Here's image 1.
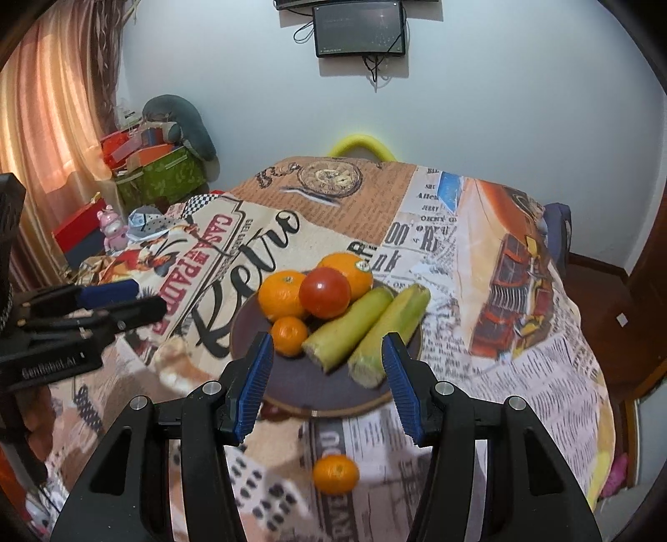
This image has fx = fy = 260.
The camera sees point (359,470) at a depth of 6.3 in.
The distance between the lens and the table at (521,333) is 8.9 in.
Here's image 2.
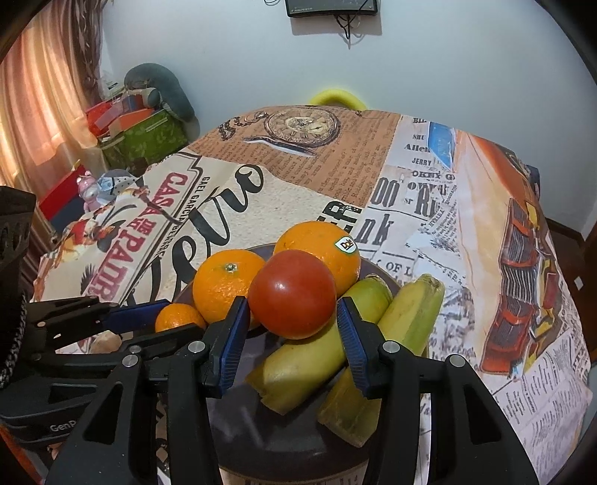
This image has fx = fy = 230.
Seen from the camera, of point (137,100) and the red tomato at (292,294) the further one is point (137,100).
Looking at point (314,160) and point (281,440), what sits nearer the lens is point (281,440).
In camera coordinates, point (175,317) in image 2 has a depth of 5.3 in.
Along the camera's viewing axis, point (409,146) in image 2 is 12.4 in out.
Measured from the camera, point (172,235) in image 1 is 14.6 in away.
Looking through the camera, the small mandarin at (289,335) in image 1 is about 9.0 in away.
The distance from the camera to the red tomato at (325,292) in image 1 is 8.8 in.
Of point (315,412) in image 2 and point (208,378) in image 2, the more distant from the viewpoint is point (315,412) in image 2.
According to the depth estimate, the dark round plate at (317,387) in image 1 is 8.3 in from the camera.
